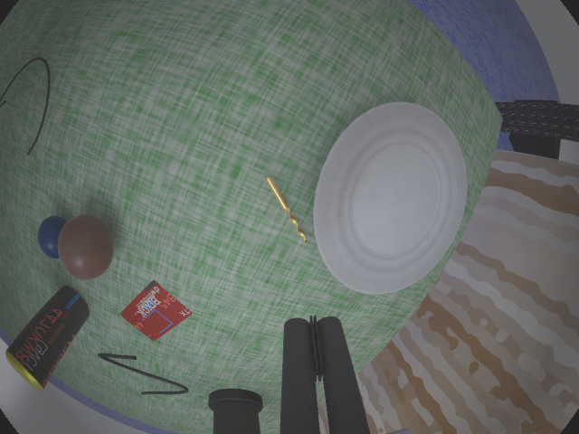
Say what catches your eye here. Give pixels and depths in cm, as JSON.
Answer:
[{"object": "card", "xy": [155, 311], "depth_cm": 18.6}, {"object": "plate", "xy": [389, 198], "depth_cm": 18.9}, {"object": "ball", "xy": [85, 247], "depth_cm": 11.0}]

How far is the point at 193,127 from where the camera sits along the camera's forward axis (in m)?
0.146

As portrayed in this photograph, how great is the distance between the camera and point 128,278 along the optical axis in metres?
0.171

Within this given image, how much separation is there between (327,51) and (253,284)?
22.0 centimetres

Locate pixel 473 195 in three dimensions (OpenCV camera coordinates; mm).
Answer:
(251, -29, 218)

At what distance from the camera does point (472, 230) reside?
0.307 meters

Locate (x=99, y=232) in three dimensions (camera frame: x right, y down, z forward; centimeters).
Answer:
(-15.2, 1.3, 12.5)

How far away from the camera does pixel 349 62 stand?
149 mm

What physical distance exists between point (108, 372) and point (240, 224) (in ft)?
1.252

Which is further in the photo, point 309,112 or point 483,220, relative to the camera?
point 483,220

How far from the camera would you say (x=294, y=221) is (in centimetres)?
17.9

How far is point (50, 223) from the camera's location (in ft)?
0.362

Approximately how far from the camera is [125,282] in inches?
6.75

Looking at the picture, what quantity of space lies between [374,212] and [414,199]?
0.051m

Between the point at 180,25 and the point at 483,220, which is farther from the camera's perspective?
the point at 483,220

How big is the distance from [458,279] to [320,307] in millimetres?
288

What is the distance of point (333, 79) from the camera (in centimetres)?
15.2

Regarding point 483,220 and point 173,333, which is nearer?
point 173,333
